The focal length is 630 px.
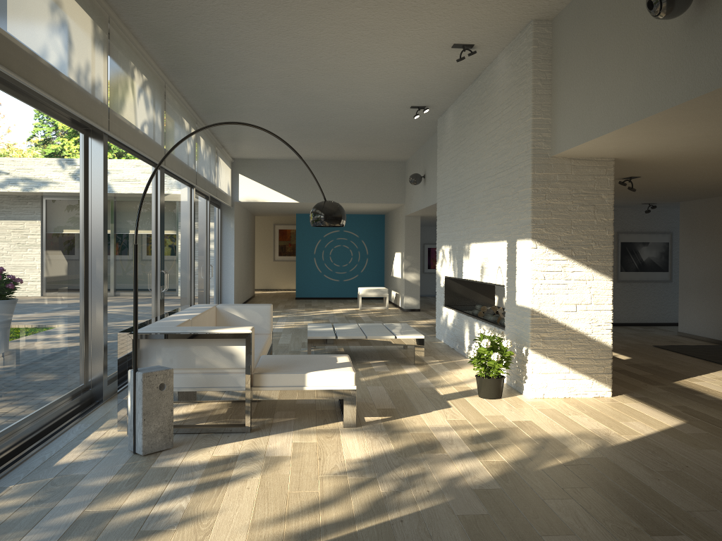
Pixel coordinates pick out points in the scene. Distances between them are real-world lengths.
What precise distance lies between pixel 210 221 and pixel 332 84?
205 inches

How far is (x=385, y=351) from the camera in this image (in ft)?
24.6

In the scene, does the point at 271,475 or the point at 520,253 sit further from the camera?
the point at 520,253

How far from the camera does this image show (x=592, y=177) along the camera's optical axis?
5.06 meters

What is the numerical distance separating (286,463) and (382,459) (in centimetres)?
54

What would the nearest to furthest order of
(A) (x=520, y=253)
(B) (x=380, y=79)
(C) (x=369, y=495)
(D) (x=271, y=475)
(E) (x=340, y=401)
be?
(C) (x=369, y=495), (D) (x=271, y=475), (E) (x=340, y=401), (A) (x=520, y=253), (B) (x=380, y=79)

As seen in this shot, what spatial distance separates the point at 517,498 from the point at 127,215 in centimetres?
414

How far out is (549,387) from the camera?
16.6 ft

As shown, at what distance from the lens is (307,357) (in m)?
4.74

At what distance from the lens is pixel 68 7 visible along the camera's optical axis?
4.01 meters

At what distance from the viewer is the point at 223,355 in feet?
13.4

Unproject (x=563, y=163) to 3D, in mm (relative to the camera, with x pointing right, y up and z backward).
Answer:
(1637, 803, -5048)

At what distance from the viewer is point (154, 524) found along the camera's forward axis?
266cm

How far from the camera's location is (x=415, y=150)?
37.1ft

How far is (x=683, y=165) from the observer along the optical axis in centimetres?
550

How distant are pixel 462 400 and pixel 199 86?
4.59 meters

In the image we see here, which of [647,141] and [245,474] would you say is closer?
[245,474]

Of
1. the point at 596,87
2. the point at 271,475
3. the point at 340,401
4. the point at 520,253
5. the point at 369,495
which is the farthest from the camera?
the point at 520,253

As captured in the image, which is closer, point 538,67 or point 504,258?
point 538,67

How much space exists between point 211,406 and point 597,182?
3.53 m

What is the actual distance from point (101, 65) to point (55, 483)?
9.92ft

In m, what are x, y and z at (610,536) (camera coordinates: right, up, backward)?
(1.03, -1.13, -2.57)

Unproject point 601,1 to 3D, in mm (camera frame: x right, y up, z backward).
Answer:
(1604, 1743, -4176)
